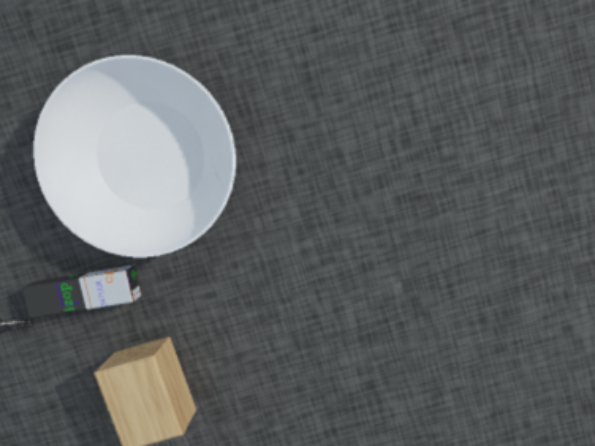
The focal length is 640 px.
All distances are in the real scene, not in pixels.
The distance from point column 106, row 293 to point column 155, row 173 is 7.3 cm.
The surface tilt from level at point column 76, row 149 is 39°.
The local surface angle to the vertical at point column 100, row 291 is 90°.
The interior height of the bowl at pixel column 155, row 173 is 2.8 cm.
